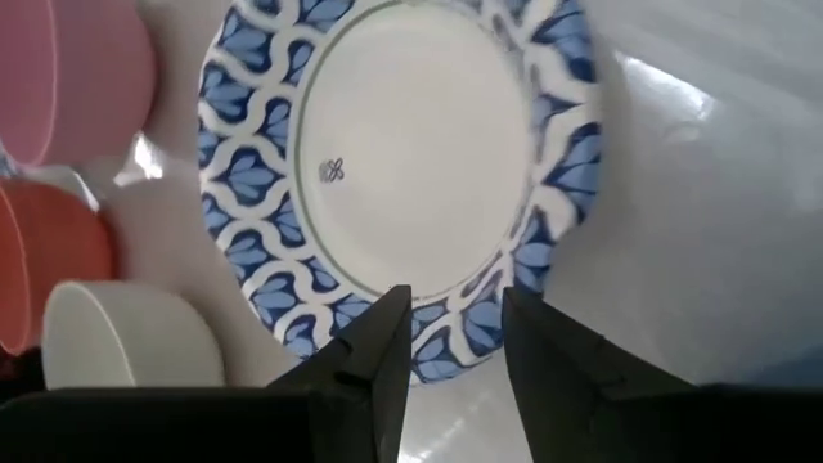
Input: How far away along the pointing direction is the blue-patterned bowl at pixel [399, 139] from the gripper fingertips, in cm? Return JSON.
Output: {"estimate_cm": 10.3}
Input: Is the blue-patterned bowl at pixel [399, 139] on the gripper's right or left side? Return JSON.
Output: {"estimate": "left"}
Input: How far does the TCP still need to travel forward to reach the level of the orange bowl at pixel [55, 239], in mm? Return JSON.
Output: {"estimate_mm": 209}
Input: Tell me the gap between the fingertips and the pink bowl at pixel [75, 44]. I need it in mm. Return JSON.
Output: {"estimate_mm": 264}
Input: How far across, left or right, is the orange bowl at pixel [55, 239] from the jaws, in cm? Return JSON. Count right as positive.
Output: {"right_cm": -30.1}
